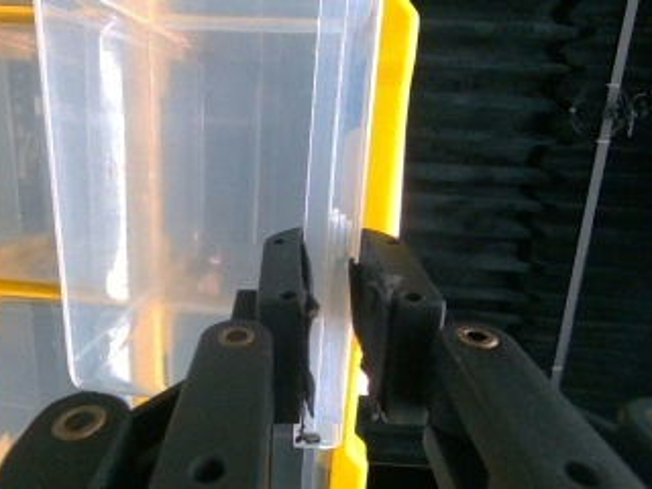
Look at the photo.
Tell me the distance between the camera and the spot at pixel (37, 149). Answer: 18 cm
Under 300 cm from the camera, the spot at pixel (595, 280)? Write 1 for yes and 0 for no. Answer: 1
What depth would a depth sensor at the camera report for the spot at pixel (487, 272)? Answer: 213 cm
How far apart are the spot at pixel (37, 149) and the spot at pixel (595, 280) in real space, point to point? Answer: 242 cm
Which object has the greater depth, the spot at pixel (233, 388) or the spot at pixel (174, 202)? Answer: the spot at pixel (174, 202)
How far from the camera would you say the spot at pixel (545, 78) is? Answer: 205 cm
